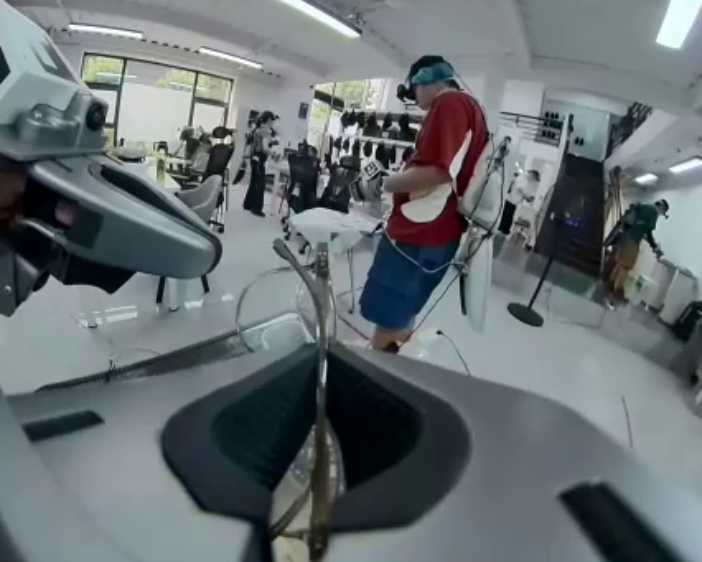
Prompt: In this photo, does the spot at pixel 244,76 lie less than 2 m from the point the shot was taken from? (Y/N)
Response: N.

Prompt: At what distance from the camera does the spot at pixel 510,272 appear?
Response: It's 2.90 m away.

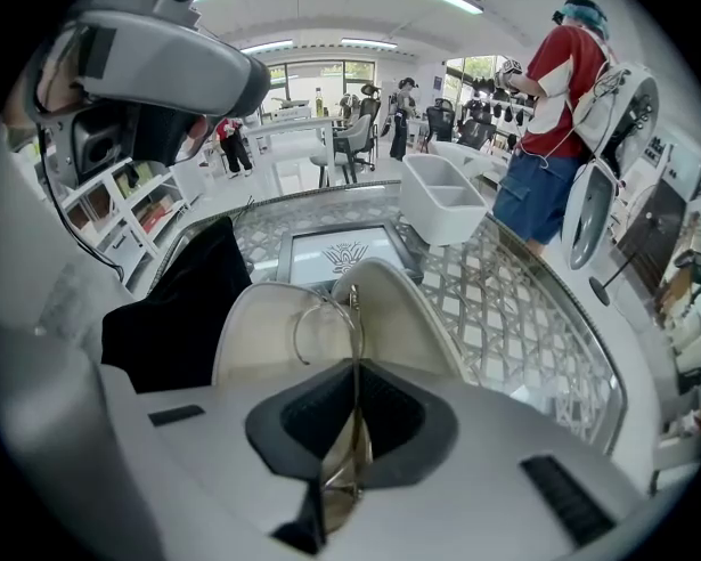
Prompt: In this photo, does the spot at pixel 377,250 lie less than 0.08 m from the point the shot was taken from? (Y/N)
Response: N.

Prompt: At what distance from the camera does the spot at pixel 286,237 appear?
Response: It's 0.22 m away.

